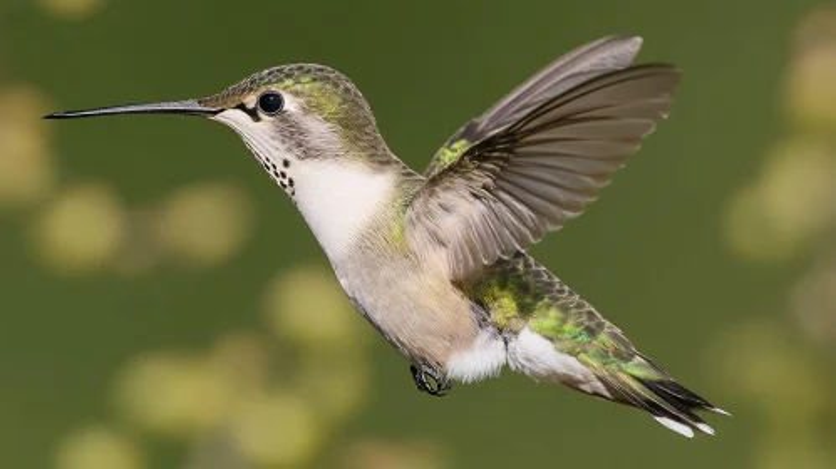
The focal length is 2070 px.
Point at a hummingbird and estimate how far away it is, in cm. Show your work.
Position in the image: (468, 216)
Endpoints: (46, 116), (724, 412)
Span in pixels = √((724 − 46)² + (412 − 116)²) = 740 px
Real span ≈ 8.7 cm
Distance = focal length × real span ÷ span in pixels = 2070 × 8.7 ÷ 740 = 24.3 cm
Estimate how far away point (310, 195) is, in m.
0.23
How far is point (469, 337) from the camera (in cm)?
25.5
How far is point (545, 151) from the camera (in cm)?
23.7
